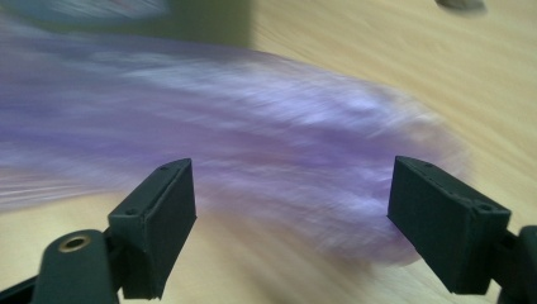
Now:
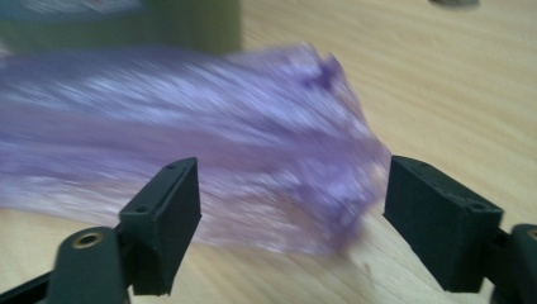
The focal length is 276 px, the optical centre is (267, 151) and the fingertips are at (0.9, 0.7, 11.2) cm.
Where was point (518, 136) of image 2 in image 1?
[510, 147]
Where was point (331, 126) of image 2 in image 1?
[344, 124]
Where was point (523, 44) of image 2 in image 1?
[524, 56]
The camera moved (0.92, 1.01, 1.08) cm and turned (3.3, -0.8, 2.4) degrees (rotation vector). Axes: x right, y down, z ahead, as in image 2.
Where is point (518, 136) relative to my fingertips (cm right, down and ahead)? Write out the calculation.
In image 1: (510, 147)
Lens distortion: small
Corrected for the turn = (510, 147) rotated by (-3.3, 0.8, -2.4) degrees = (517, 153)
Disparity in y = 153 - 136 = 17 px
Pixels from centre = 153 - 151 = 2 px
Depth = (focal length · move down - pixels from centre · move ahead) / disparity = (276 · 1.01 - 2 · 1.08) / 17 = (278.76 - 2.16) / 17 = 276.6 / 17 = 16.3 cm
Right of the camera = (x - centre x) · depth / focal length = (518 - 267) · 16.3 / 276 = 14.8 cm
Down from the camera = (y - centre y) · depth / focal length = (136 - 151) · 16.3 / 276 = -0.9 cm
From the fingertips = (right, down, depth) - fingertips = (14.8, -0.9, 16.3) - (0.9, 0.7, 11.2) = (13.9, -1.6, 5.1) cm
Would the fingertips close on that exact spot? no
